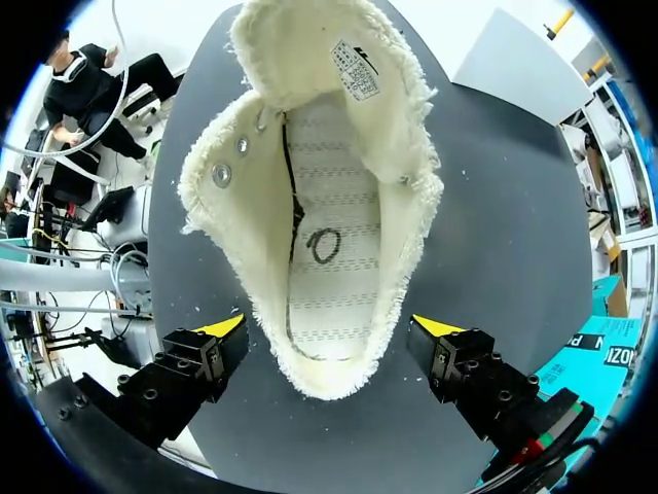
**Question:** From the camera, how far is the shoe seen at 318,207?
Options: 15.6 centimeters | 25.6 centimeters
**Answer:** 15.6 centimeters

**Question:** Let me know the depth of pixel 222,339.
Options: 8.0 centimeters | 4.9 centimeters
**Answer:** 8.0 centimeters

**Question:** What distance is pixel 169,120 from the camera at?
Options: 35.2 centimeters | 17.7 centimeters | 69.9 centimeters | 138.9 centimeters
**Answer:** 17.7 centimeters

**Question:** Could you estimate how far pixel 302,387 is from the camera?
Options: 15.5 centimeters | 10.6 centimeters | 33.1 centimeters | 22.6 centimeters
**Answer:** 10.6 centimeters

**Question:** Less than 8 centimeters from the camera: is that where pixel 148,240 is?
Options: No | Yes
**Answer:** No

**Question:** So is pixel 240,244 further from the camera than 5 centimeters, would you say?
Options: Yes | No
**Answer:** Yes

